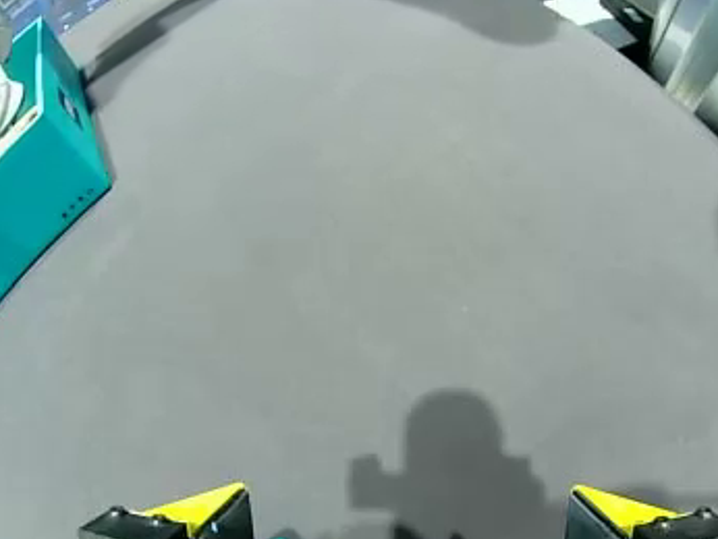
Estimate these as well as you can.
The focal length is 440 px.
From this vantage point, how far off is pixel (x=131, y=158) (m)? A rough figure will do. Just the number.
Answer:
0.46
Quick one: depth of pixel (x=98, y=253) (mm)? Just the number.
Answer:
411
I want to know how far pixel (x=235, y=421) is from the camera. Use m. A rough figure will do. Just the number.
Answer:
0.32
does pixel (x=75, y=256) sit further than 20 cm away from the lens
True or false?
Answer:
true
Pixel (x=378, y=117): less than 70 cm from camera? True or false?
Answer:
true
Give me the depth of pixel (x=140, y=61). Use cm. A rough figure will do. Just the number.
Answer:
56
